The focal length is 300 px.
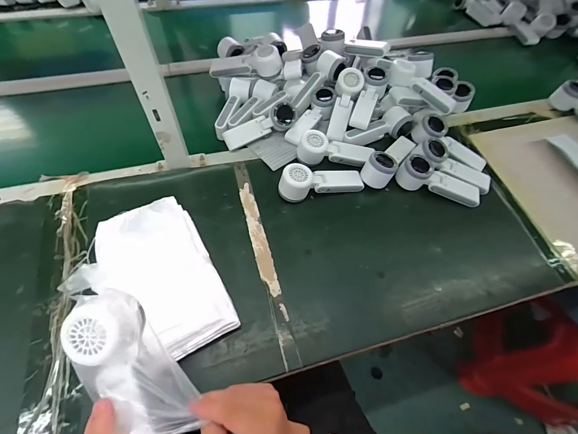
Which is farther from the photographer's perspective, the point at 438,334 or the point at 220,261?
the point at 438,334

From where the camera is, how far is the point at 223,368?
439 mm

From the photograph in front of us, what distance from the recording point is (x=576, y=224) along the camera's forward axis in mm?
531

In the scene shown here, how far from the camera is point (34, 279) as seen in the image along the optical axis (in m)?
0.486

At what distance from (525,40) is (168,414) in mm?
1264

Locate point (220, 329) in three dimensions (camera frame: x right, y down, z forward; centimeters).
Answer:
(-9.7, 15.9, 43.1)

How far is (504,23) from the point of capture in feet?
3.195

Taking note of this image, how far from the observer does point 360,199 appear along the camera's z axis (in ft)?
2.010

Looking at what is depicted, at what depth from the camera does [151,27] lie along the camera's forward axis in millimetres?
979

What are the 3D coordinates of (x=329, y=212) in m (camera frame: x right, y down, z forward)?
(0.079, -0.009, 0.598)

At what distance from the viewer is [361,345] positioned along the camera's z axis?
469 mm

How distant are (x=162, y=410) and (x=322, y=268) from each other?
316 millimetres

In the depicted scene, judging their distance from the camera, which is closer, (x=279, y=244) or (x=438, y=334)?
(x=279, y=244)

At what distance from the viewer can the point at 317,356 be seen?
0.454m

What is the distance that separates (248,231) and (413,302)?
11.94 inches

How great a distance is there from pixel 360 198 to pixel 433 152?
0.171m

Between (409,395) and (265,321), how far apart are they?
3.247 ft

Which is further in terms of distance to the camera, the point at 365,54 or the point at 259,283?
the point at 365,54

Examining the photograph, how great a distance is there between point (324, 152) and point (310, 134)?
45 mm

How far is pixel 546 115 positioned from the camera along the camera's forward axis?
762mm

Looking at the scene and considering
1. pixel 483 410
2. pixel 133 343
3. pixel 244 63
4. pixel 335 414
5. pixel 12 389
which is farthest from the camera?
pixel 483 410

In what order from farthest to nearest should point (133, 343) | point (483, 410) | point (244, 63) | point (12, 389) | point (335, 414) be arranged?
1. point (483, 410)
2. point (244, 63)
3. point (335, 414)
4. point (12, 389)
5. point (133, 343)

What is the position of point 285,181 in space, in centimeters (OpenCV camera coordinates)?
(-0.6, -6.5, 55.6)
